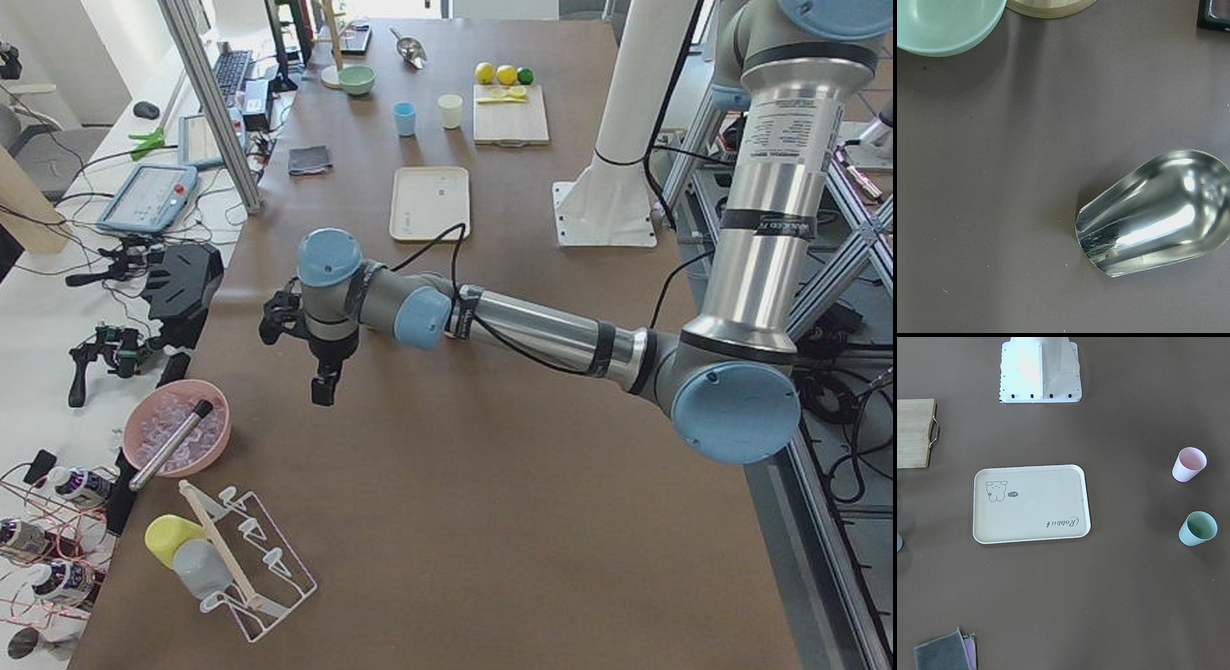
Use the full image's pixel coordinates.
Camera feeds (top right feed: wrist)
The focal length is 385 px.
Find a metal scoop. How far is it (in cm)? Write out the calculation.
Position in the image: (1162, 212)
Opposite edges: (1187, 149), (1214, 247)
Size in pixels = sqrt((1214 - 1187)**2 + (247 - 149)**2) = 102 px
True size ~ 9.0 cm
Depth = focal length * true size / size in pixels = 385 * 9.0 / 102 = 34.0 cm
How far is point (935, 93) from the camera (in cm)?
37.2
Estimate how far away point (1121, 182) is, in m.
0.35
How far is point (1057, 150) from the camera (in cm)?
37.5
